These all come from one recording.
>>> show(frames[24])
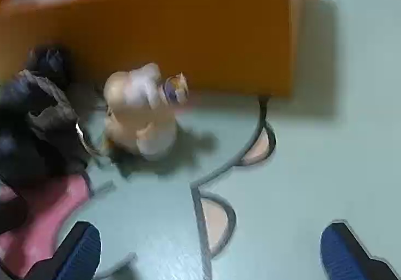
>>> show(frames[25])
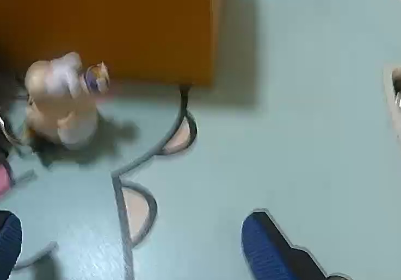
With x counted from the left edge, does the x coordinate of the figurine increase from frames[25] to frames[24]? yes
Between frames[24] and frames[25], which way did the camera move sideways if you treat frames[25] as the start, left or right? left
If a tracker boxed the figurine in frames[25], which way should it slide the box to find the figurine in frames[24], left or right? right
